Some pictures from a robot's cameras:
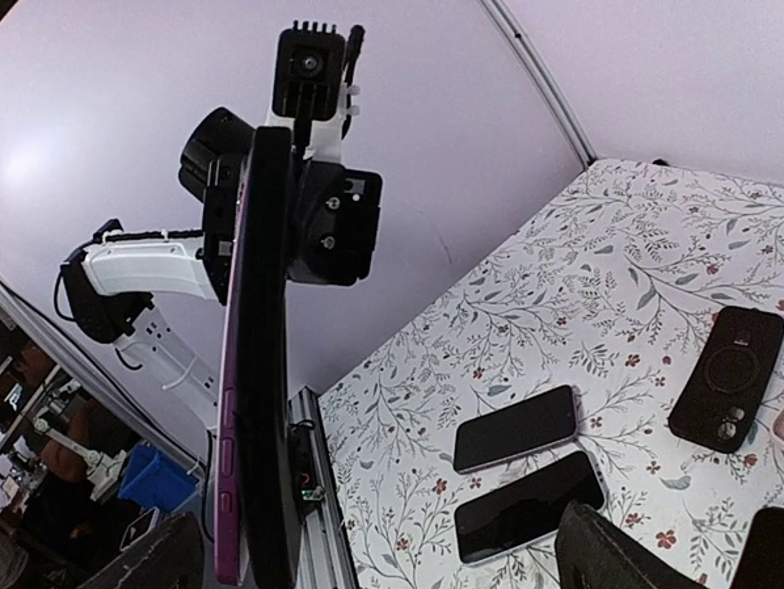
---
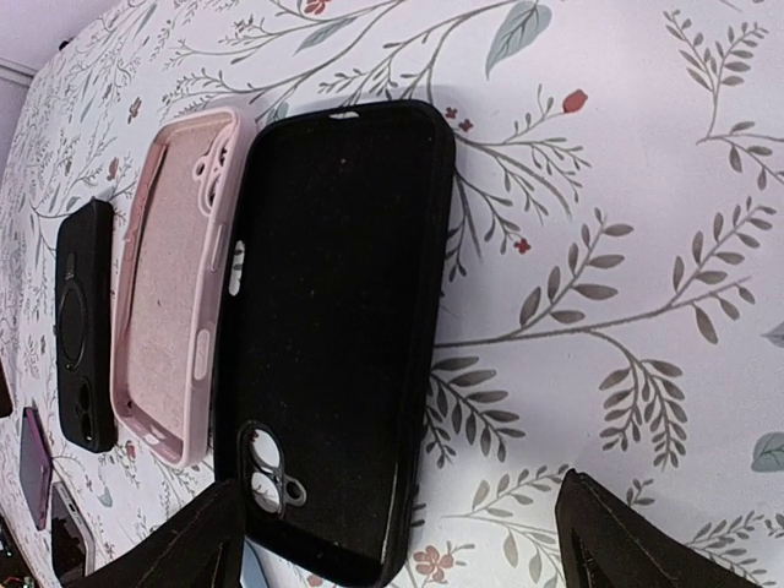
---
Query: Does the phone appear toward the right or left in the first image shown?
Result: right
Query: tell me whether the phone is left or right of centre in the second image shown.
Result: left
